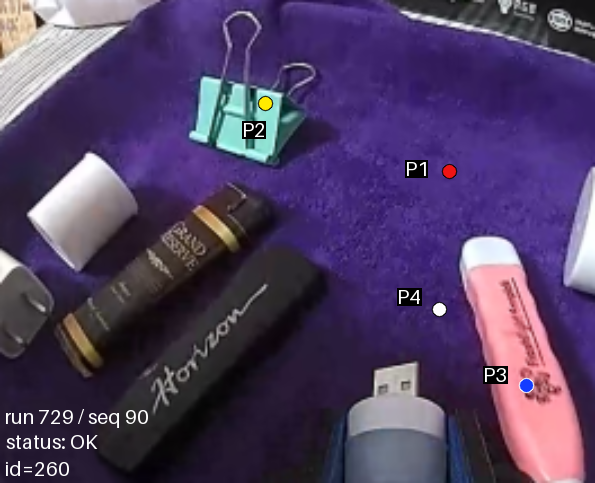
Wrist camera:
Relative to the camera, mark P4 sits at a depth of 6 in.
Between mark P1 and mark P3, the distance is 4 in.
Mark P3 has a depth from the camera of 4 in.
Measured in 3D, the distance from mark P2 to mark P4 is 4 in.
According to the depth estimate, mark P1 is 7 in from the camera.
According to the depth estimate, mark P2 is 7 in from the camera.
